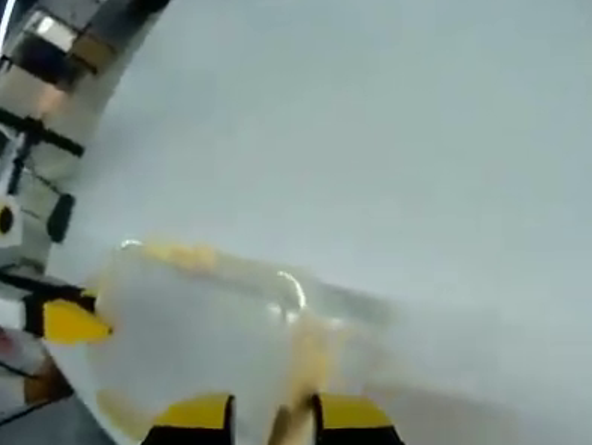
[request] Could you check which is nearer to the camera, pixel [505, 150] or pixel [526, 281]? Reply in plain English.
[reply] Pixel [526, 281].
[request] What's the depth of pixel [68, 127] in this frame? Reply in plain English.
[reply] Roughly 134.4 in.
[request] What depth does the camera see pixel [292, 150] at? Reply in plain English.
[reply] The camera is 10.3 in from pixel [292, 150].
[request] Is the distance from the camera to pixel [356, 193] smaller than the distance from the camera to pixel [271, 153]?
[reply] yes
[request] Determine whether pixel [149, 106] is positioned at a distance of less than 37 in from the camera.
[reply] yes
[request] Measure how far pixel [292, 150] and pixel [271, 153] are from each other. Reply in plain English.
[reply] It's about 0.9 in.
